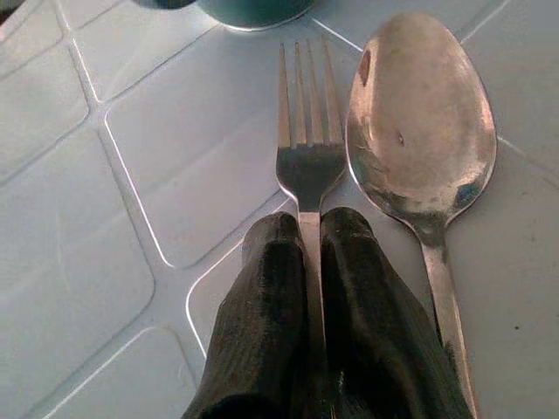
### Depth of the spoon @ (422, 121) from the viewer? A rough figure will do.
roughly 105mm

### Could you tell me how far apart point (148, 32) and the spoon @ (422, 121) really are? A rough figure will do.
roughly 152mm

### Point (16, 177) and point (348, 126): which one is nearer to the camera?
point (348, 126)

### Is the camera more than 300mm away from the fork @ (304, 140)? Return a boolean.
false

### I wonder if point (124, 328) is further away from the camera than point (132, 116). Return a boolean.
false

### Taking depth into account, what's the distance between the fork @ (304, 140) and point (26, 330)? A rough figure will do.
roughly 112mm

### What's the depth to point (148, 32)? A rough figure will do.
roughly 184mm

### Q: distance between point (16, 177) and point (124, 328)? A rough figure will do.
roughly 105mm

